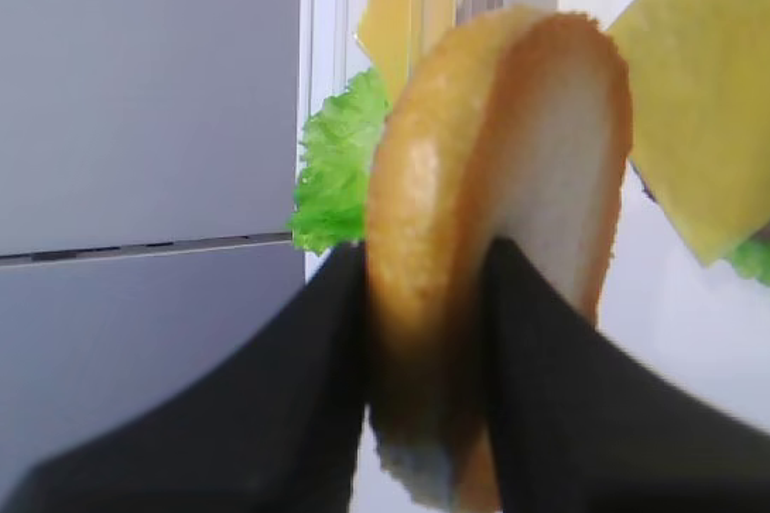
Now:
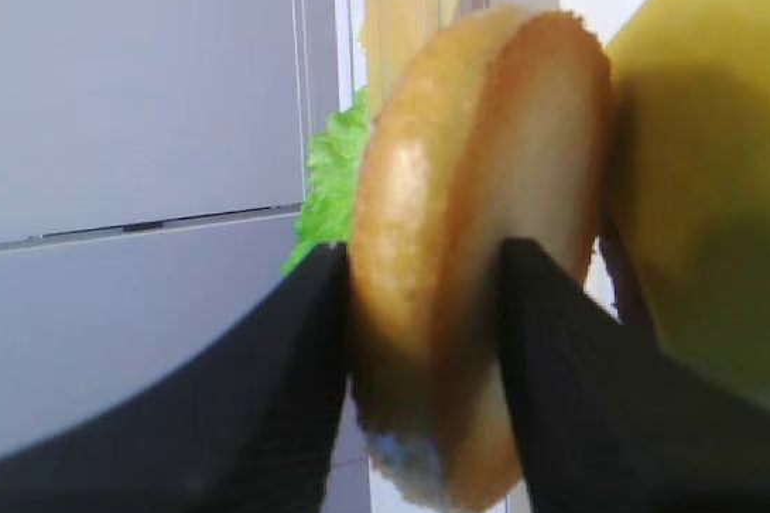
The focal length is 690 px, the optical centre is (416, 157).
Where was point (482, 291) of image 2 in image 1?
moved
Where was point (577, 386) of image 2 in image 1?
on the gripper
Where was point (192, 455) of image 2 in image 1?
on the gripper
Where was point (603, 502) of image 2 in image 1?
on the gripper
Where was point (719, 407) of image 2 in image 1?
on the gripper
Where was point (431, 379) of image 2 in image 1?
moved
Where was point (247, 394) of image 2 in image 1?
on the gripper
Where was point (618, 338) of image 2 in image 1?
on the gripper
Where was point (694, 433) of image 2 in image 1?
on the gripper
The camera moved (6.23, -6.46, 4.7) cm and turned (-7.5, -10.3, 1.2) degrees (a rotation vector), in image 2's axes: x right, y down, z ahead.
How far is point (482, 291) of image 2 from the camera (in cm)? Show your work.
Match in image 1: it moved, so can't triangulate
Depth by eye: about 11.1 cm
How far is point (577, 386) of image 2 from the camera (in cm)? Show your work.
Match in image 1: it moves with the camera, so can't triangulate
Depth by eye: about 7.2 cm
